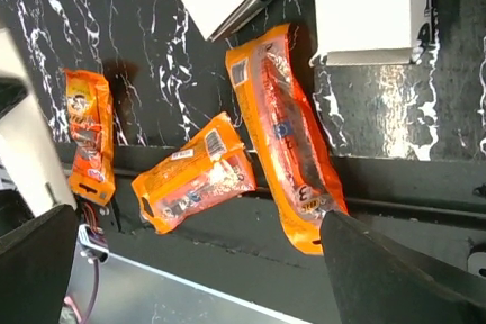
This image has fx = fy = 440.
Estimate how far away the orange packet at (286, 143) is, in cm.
33.3
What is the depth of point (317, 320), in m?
0.39
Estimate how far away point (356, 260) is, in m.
0.11
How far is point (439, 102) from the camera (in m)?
0.27
